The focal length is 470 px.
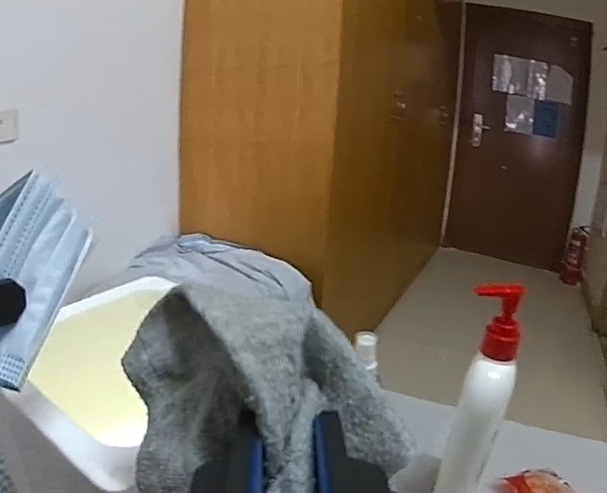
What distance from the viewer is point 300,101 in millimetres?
1390

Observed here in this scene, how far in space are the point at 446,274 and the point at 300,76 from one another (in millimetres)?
2152

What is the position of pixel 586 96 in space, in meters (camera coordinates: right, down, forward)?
(2.159, -1.212, 3.007)

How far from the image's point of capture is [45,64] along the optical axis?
1050 mm

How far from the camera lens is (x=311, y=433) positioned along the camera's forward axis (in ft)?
0.33

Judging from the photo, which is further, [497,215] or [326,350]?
[497,215]

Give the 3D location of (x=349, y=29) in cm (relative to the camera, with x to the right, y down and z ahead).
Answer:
(14.4, -67.0, 133.3)

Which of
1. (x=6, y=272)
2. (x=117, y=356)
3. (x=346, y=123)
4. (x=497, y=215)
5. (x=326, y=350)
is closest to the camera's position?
(x=326, y=350)

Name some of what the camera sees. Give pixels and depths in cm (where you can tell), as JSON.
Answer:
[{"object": "sock", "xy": [257, 372], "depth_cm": 10.4}, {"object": "foam box", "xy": [92, 395], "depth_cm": 32.5}, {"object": "pump bottle", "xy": [479, 418], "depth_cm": 29.9}, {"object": "mask", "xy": [27, 280], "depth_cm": 17.4}, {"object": "small spray bottle", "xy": [365, 349]}]

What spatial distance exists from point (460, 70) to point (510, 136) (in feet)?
2.09

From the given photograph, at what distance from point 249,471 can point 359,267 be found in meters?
1.78

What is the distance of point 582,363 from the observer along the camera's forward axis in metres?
2.05

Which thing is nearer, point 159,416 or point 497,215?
point 159,416

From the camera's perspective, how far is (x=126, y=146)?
4.567 feet

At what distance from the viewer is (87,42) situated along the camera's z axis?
1157 mm

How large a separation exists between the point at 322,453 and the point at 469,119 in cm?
378.3

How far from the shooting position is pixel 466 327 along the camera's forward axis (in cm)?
237.0

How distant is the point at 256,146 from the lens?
1.50m
